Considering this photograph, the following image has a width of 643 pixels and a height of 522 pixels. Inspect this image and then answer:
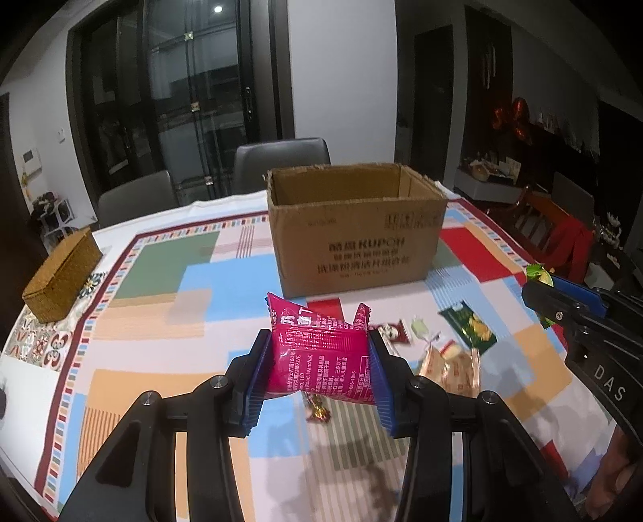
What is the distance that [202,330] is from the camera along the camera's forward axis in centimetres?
31.9

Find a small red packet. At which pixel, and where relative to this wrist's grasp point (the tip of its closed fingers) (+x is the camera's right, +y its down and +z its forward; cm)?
(390, 333), offset (8.8, 3.9, 15.7)

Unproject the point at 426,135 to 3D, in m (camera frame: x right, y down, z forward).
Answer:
(1.427, -1.826, 2.695)

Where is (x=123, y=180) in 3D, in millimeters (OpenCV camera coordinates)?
(-1640, -776, 1483)

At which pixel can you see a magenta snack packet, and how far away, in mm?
[321,353], 97 mm

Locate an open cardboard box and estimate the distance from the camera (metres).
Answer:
[354, 228], 0.292 metres

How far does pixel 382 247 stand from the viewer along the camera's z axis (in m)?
0.32

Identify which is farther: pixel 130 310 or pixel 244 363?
pixel 130 310

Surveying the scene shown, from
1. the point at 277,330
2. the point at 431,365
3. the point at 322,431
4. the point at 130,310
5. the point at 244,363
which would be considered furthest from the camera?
the point at 130,310

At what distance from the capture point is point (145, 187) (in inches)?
26.98

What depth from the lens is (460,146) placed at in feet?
6.61

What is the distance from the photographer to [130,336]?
0.996ft

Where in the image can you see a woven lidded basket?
(60, 277)

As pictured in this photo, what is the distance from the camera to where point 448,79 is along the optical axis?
1827 mm

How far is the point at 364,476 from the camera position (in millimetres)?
176

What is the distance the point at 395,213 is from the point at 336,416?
24.3 centimetres

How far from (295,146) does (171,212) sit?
0.51m

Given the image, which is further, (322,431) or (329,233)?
(329,233)

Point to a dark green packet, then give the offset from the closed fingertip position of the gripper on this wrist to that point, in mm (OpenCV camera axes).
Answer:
(470,327), offset (210, 41, 159)

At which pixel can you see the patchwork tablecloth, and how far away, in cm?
(160, 341), 30.1 cm

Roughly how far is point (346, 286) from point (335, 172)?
0.616 ft

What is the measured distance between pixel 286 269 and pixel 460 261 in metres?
0.33

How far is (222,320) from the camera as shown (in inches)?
13.11
